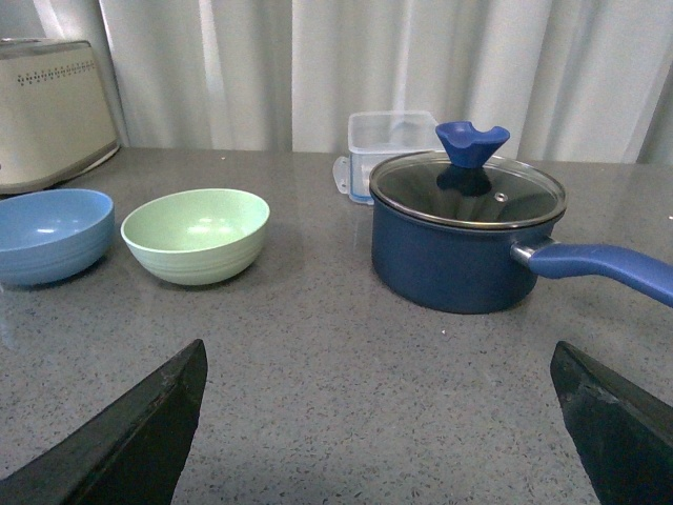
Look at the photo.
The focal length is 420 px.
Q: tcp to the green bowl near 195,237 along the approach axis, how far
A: 30.9 cm
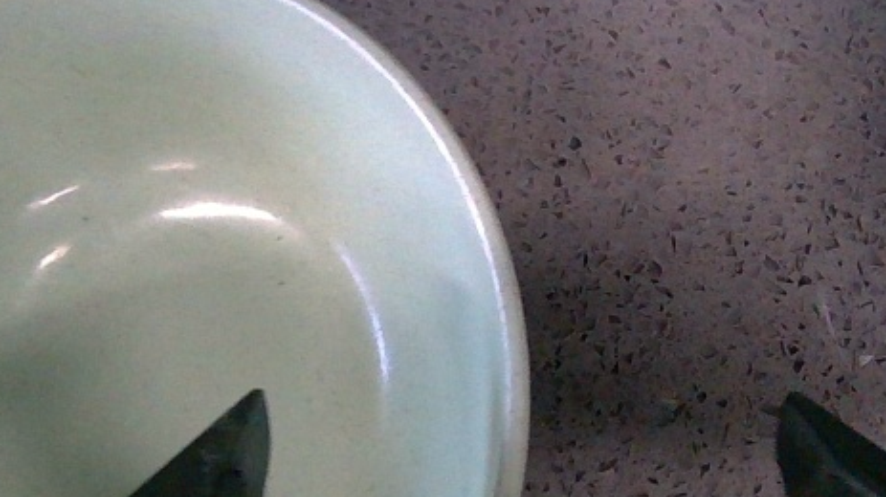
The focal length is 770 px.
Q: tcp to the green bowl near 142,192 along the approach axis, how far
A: 5.5 cm
